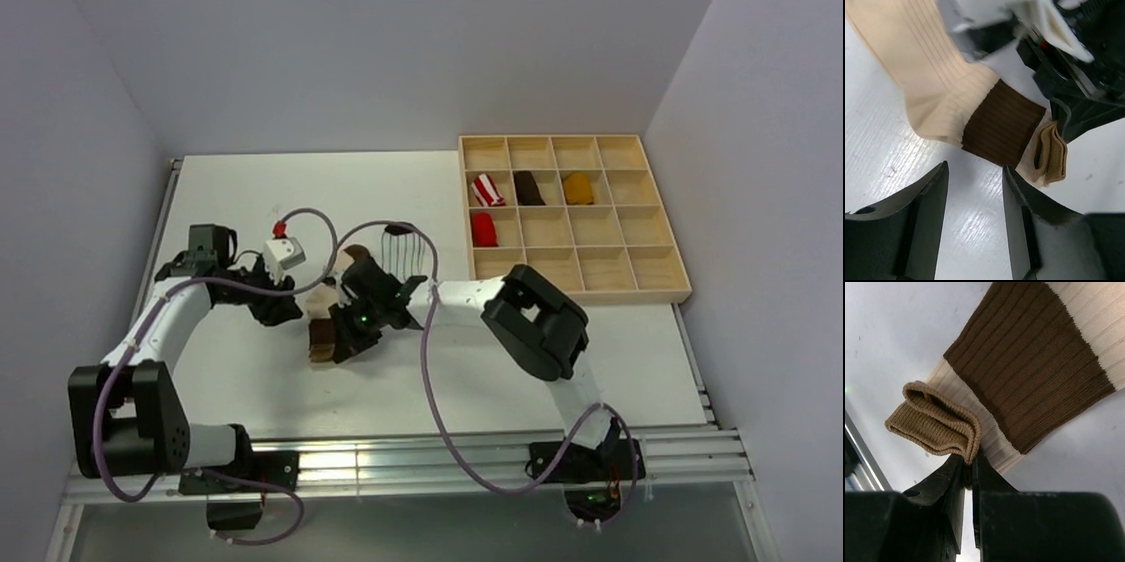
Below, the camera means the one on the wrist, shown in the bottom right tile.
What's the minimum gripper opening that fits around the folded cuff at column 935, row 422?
Edge to edge, the folded cuff at column 935, row 422 spans 3.2 cm.
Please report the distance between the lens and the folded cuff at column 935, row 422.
The camera sees the folded cuff at column 935, row 422 at a depth of 13.1 cm.
